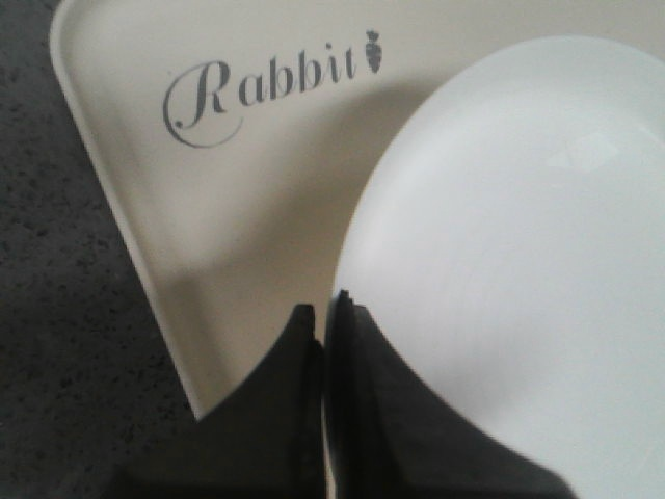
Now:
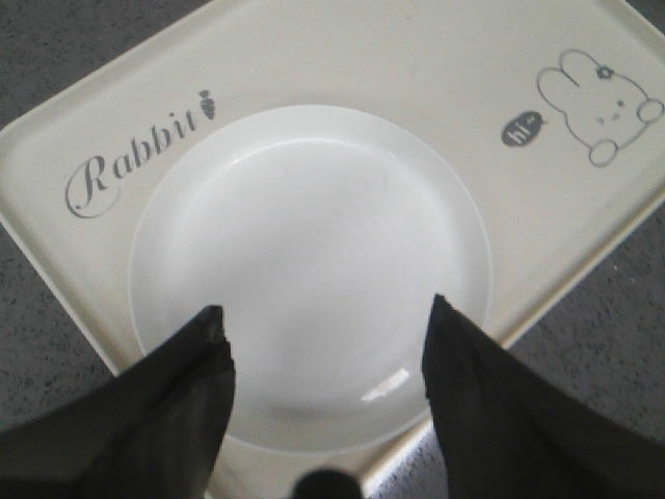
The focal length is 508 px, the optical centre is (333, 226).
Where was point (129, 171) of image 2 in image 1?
[259, 100]
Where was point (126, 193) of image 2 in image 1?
[250, 130]
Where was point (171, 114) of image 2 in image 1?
[328, 46]
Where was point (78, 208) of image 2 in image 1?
[178, 125]
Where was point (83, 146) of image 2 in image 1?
[203, 40]
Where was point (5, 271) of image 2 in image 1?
[44, 182]
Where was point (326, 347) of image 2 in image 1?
hidden
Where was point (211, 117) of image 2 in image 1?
[375, 70]
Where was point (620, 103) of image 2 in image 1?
out of view
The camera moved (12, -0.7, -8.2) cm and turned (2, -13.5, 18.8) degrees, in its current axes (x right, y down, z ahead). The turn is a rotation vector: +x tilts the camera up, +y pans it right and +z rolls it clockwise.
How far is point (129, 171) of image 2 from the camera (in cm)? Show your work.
Same point in image 1: (259, 100)
Lens distortion: small
Without the rotation = (259, 100) rotated by (-2, 13.5, -18.8) degrees = (344, 131)
Shift in x = 344 - 129 = 215 px
Pixels from centre = 344 - 333 = 11 px
Depth = (focal length * move right - pixels from centre * move ahead) / shift = (508 * 12 - 11 * (-8.2)) / 215 = (6096 - (-90.2)) / 215 = 6186.2 / 215 = 28.8 cm
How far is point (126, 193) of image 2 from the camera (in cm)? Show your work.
Same point in image 1: (250, 130)
Lens distortion: small
Without the rotation = (250, 130) rotated by (-2, 13.5, -18.8) degrees = (345, 161)
Shift in x = 345 - 126 = 219 px
Pixels from centre = 345 - 333 = 12 px
Depth = (focal length * move right - pixels from centre * move ahead) / shift = (508 * 12 - 12 * (-8.2)) / 219 = (6096 - (-98.4)) / 219 = 6194.4 / 219 = 28.3 cm
